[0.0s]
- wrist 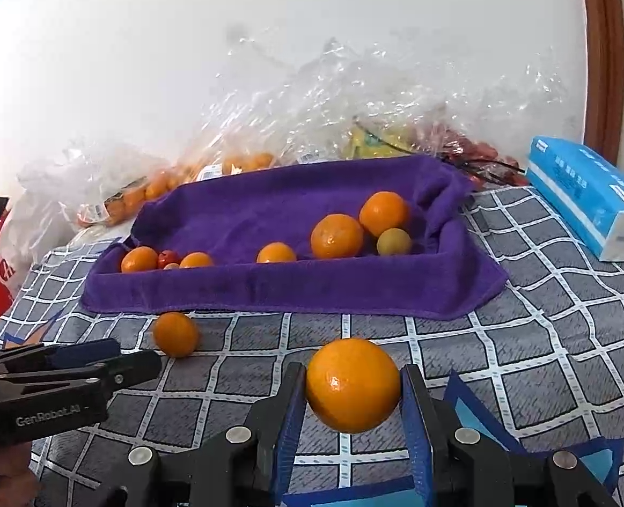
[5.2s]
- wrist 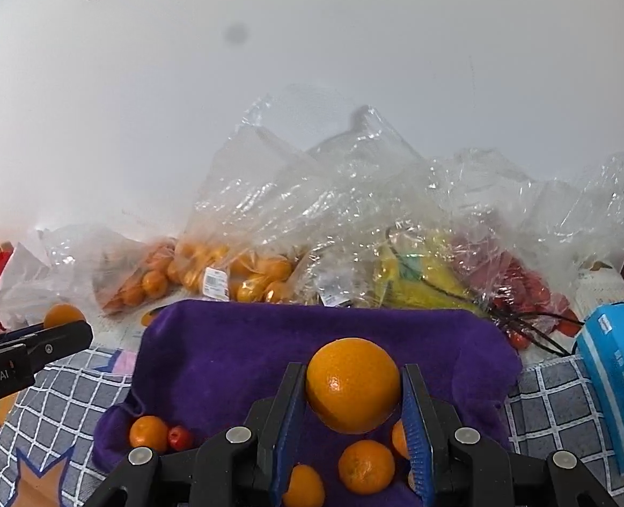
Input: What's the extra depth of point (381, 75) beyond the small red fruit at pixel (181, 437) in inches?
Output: 3.3 inches, approximately.
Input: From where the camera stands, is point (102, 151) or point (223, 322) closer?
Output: Point (223, 322) is closer.
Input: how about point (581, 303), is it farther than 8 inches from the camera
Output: yes
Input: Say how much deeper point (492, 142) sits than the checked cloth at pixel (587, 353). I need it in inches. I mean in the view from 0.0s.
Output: Point (492, 142) is 10.9 inches farther back.
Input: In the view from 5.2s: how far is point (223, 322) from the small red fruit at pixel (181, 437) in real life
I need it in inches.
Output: Approximately 5.5 inches.
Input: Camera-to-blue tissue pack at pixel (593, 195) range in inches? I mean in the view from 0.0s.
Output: 8.0 inches, roughly.
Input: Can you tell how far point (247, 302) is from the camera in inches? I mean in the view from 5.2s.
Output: Estimated at 14.9 inches.
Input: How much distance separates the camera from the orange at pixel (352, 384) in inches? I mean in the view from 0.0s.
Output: Around 3.9 inches.
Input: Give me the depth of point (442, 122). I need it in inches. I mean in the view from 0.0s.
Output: The camera is 15.1 inches from point (442, 122).
